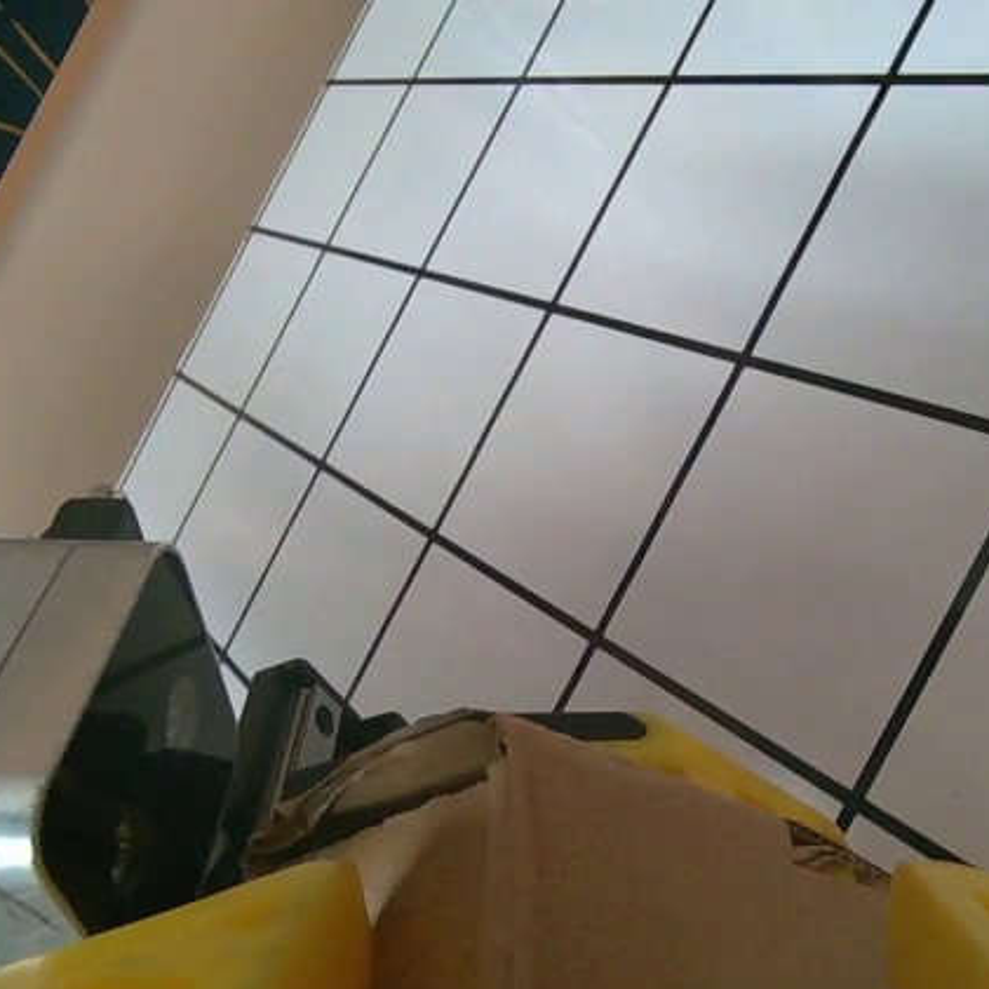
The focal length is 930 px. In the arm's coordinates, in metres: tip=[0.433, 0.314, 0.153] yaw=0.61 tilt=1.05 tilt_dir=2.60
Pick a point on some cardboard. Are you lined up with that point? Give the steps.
Cardboard: at (604, 940)
Going straight down, the gripper lands at: (633, 916)
Error right in the picture ≈ -0.004 m
Error up in the picture ≈ -0.002 m
Picture right, in the arm's axes = (cos(yaw), sin(yaw)) = (cos(0.61), sin(0.61)) = (0.820, 0.573)
Picture up, in the arm's axes = (-sin(yaw), cos(yaw)) = (-0.573, 0.820)
Move = error right * picture right + error up * picture up = -0.004 * (0.820, 0.573) + (-0.002) * (-0.573, 0.820) = (-0.002, -0.004) m
Target = tip + move = (0.433, 0.314) + (-0.002, -0.004) = (0.431, 0.310) m
Distance to move = sqrt((-0.002)^2 + (-0.004)^2) = 0.004 m
Lined up (within 0.02 m)? 0.004 < 0.02, so yes
